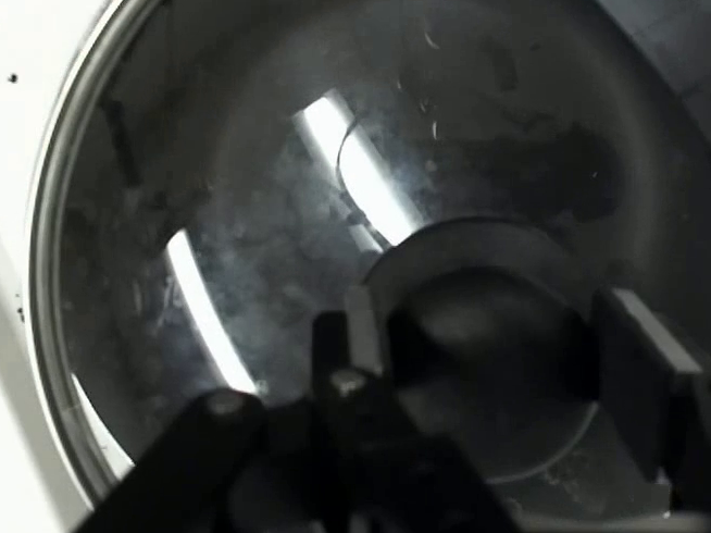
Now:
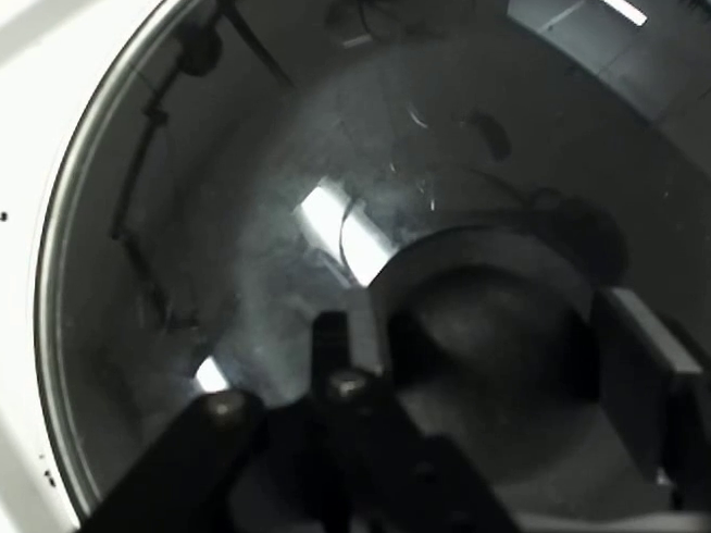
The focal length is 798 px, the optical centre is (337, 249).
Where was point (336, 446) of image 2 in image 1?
on the gripper
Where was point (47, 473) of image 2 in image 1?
[20, 311]
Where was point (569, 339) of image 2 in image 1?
moved
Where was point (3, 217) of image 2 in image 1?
[13, 78]
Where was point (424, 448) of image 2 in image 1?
on the gripper
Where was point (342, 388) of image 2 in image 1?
on the gripper
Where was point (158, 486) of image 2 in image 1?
on the gripper
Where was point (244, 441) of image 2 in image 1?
on the gripper
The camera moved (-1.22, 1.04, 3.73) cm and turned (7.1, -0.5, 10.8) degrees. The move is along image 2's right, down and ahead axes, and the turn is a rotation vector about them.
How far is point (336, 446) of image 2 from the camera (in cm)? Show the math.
Match in image 1: it moves with the camera, so can't triangulate
Estimated depth ≈ 11.2 cm
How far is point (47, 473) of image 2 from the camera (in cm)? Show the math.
Match in image 1: (20, 311)
Lens distortion: small
With the camera's turn undone = (20, 311) rotated by (-7.1, 0.5, -10.8) degrees = (48, 470)
Shift in y = 470 - 473 = -3 px, too small to triangulate
Estimated depth ≈ 37.3 cm
